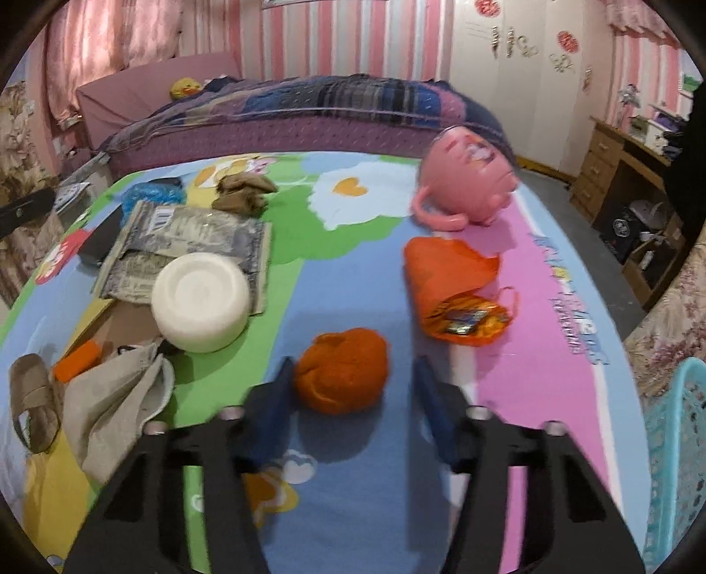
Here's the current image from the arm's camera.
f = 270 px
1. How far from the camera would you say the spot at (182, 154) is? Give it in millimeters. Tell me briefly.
The camera is separated from the spot at (182, 154) by 967 mm.
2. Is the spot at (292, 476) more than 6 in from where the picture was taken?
Nope.
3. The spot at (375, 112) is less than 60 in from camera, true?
Yep.
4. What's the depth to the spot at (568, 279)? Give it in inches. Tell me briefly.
From the lens, the spot at (568, 279) is about 7.0 in away.
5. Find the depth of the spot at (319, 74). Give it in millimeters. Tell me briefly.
In this image, the depth of the spot at (319, 74) is roughly 2162 mm.
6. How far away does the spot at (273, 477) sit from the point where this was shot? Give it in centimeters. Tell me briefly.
From the viewpoint of this photo, the spot at (273, 477) is 9.4 cm away.
